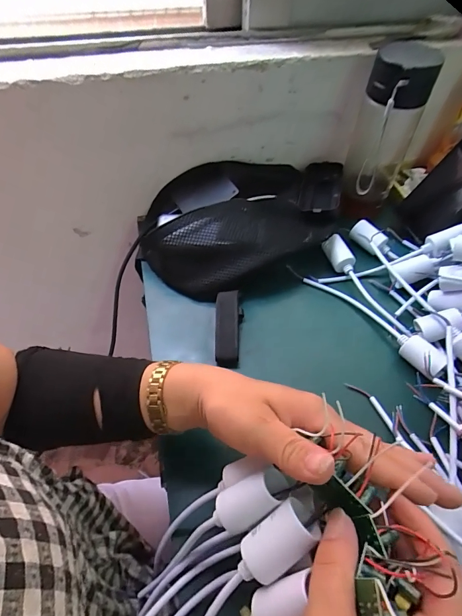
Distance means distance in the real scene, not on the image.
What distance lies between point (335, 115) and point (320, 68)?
0.061 metres

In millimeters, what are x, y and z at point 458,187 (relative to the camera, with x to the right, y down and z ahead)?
(321, -170, 523)

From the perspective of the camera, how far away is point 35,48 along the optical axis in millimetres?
428

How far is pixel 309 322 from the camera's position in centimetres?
43.7

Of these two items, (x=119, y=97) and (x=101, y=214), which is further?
(x=101, y=214)

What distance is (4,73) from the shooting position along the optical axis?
443mm

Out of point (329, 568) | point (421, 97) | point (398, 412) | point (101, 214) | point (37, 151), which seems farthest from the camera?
point (101, 214)

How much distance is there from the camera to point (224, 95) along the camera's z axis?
1.462ft

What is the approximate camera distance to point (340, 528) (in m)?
0.200

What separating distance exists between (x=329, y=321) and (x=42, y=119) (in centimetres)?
41.3

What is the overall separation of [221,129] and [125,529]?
476 mm

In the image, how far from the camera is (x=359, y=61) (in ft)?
1.430

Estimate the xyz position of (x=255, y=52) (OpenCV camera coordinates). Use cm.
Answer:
(2.9, -30.5, 44.4)

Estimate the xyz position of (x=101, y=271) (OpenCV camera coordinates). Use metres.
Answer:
(-0.220, -0.061, 0.632)

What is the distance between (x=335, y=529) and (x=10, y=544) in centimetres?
15.7

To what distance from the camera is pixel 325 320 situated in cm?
43.7

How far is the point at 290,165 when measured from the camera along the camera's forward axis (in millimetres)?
537

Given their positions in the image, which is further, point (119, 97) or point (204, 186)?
point (204, 186)

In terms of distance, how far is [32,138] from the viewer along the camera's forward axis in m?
0.453

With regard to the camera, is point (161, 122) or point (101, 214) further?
point (101, 214)

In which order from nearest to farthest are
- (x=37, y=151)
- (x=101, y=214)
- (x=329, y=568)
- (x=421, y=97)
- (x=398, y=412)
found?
(x=329, y=568) → (x=398, y=412) → (x=421, y=97) → (x=37, y=151) → (x=101, y=214)

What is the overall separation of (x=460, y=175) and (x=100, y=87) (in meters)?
0.479

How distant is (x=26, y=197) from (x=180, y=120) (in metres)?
0.244
